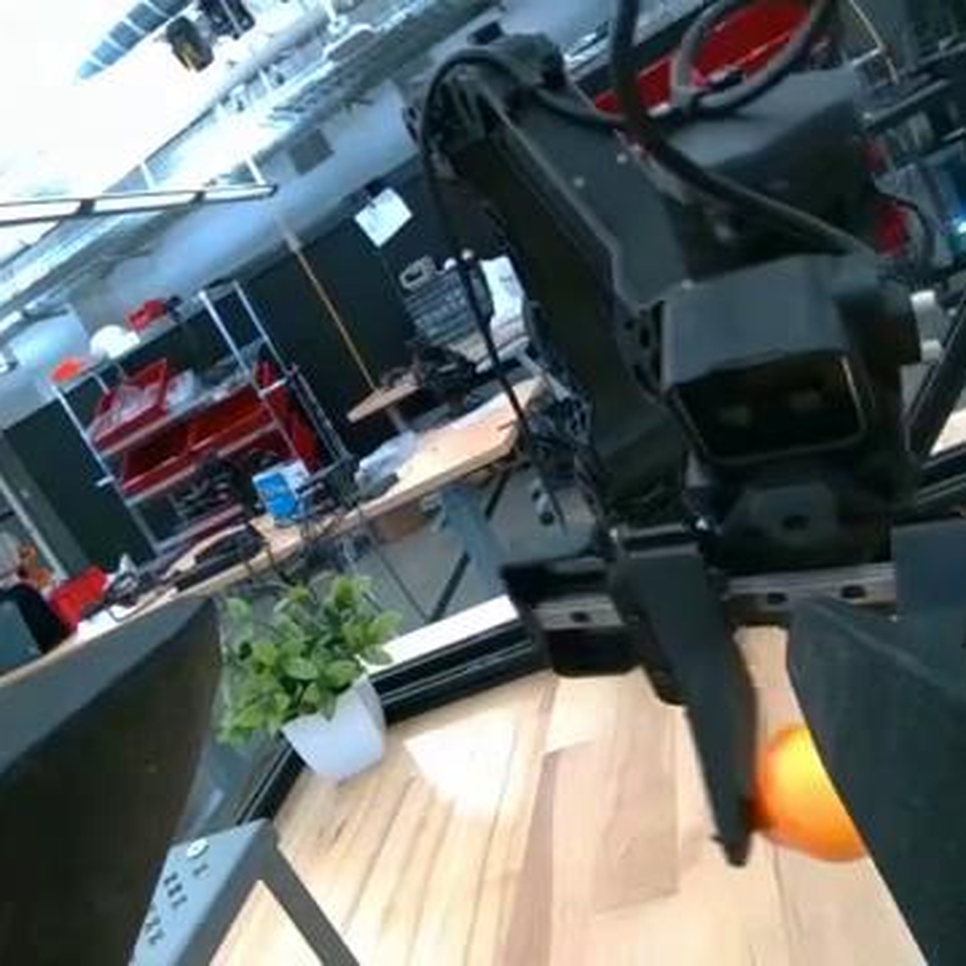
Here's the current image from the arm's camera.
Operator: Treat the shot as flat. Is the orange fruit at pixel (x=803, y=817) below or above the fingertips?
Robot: The orange fruit at pixel (x=803, y=817) appears below the fingertips in the shot.
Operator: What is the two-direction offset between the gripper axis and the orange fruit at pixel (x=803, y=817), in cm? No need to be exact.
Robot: Go 7 cm right and 7 cm down.
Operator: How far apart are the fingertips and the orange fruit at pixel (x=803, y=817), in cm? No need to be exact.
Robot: I'd put it at 11 cm.
